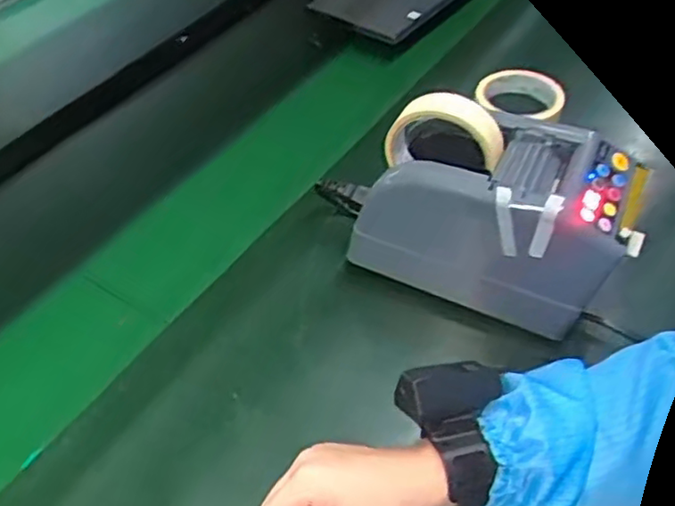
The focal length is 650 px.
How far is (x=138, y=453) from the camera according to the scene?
498 mm

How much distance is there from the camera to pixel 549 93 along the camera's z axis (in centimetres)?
77.2

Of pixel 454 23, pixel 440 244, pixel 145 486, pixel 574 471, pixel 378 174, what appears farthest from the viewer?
pixel 454 23

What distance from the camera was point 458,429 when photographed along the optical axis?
1.431ft

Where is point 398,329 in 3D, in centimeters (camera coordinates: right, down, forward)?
(5.3, 6.7, 56.9)

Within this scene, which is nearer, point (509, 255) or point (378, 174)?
point (509, 255)

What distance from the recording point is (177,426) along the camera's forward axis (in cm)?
51.1

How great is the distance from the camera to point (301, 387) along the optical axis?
21.33 inches

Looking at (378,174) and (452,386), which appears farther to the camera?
(378,174)

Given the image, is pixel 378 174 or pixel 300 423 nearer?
pixel 300 423

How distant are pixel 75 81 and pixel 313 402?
0.844 meters

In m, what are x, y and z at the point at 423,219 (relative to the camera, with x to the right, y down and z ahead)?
(0.069, -0.027, 0.518)

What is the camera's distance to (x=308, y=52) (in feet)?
2.916

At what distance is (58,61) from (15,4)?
10.4cm

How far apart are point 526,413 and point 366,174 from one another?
382mm

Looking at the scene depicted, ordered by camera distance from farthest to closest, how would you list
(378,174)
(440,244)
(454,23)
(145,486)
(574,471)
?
(454,23)
(378,174)
(440,244)
(145,486)
(574,471)

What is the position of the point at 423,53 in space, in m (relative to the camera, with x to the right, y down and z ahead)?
(0.113, -0.261, 0.850)

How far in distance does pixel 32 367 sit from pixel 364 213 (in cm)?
31.6

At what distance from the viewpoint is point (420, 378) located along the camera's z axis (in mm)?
428

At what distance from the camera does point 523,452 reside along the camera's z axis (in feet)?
1.362

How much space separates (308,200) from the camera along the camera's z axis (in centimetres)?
64.2

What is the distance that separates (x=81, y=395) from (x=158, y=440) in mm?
114

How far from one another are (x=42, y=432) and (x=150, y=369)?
0.122 m
